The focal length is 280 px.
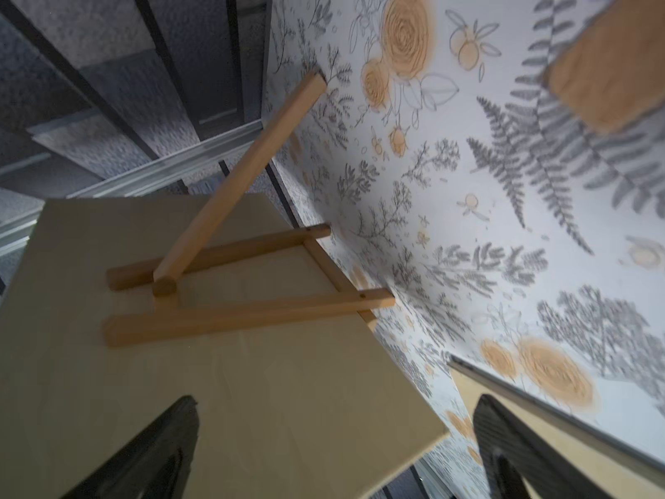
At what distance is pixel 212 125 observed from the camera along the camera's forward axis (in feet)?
1.687

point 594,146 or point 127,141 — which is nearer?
point 594,146

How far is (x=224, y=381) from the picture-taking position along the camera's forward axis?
8.75 inches

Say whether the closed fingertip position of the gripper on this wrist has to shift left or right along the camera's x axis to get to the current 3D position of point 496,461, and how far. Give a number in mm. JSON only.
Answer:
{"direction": "right", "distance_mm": 51}

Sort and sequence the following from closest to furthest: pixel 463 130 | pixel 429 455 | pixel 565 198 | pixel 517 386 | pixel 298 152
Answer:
pixel 565 198, pixel 463 130, pixel 517 386, pixel 298 152, pixel 429 455

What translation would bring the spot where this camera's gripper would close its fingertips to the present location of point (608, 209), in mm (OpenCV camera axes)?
(101, -65, 8)

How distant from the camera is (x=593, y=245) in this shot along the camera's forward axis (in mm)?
113

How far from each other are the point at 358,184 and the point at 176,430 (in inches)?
9.20

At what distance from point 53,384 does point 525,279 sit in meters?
0.326

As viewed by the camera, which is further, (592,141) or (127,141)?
(127,141)

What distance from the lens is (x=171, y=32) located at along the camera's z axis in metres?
0.300

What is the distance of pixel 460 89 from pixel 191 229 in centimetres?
23.9

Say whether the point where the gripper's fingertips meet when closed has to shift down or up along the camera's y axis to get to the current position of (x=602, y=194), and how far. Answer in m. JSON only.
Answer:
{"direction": "up", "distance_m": 0.070}

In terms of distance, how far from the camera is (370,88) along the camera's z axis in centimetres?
19.4

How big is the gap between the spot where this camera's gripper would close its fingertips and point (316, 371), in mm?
153

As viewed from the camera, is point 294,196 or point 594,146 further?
point 294,196

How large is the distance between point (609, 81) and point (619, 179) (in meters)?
0.031

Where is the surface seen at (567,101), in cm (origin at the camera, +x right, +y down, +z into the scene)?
(8.4, -4.9, 10.0)

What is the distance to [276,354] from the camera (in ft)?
0.807

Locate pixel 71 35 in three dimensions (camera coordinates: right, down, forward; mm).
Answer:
(-237, -181, 255)

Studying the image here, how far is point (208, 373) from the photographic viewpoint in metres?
0.226

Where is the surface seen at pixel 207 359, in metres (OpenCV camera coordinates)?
(-0.105, 0.087, 0.235)

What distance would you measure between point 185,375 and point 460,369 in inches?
9.27

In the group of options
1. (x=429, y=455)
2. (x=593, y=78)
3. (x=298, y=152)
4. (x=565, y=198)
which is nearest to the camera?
(x=593, y=78)

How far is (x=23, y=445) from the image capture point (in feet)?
0.586

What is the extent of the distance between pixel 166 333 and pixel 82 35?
0.268 metres

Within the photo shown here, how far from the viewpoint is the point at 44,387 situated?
204mm
